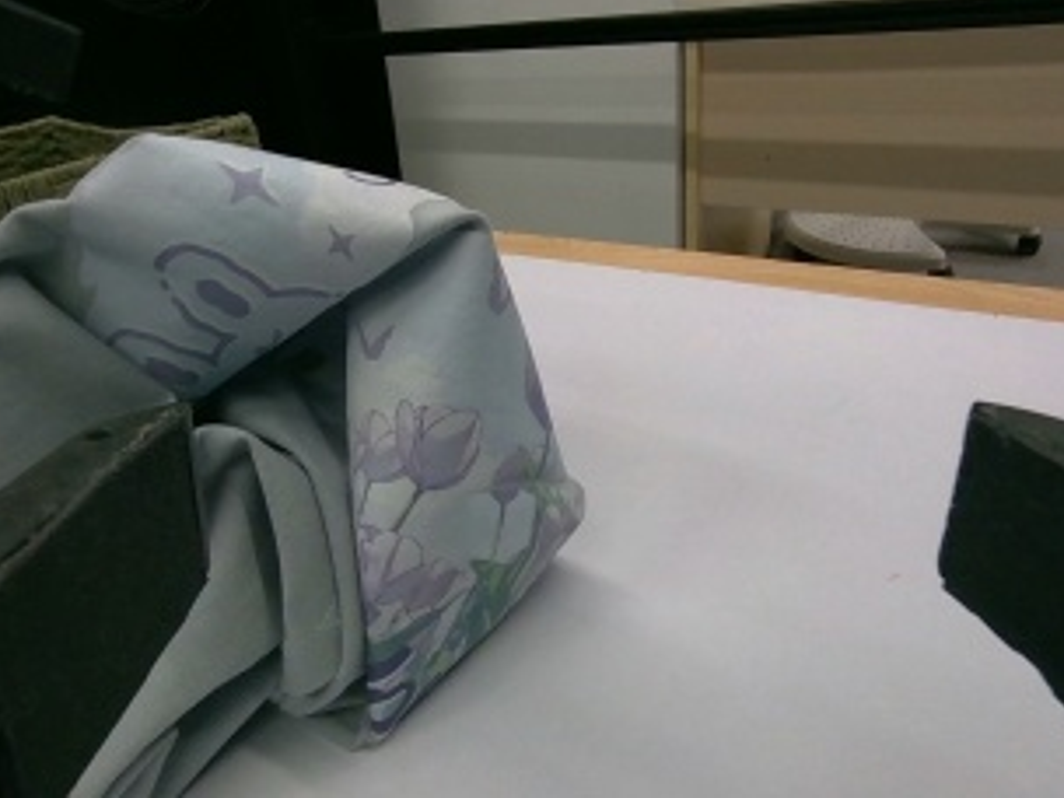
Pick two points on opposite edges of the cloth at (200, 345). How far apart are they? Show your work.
Physical size ≈ 16.0 cm
Edge pixels: (129, 145), (331, 712)
Apparent size = √((331 - 129)² + (712 - 145)²) = 602 px
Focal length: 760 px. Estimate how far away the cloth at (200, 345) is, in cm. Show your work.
Depth = focal length × physical size / apparent size = 760 × 16.0 / 602 = 20.2 cm
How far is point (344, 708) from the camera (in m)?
0.223
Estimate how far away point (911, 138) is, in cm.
138.2
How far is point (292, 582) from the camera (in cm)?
20.3
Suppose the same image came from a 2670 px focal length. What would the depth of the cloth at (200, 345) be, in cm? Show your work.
Depth = focal length × physical size / apparent size = 2670 × 16.0 / 602 = 71.0 cm
